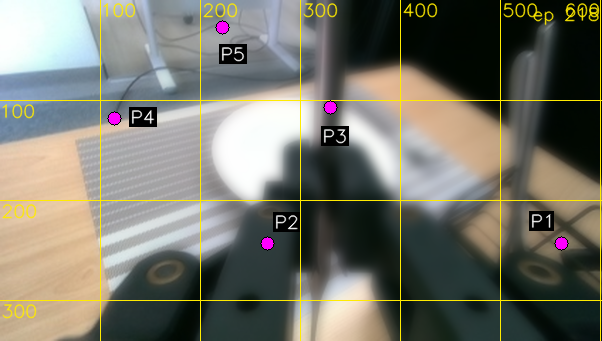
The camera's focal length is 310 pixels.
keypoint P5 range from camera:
2.26 meters
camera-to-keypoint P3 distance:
0.09 meters
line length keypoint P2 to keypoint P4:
1.58 meters
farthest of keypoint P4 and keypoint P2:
keypoint P4
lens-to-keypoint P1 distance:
0.37 meters
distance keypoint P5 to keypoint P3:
2.47 meters
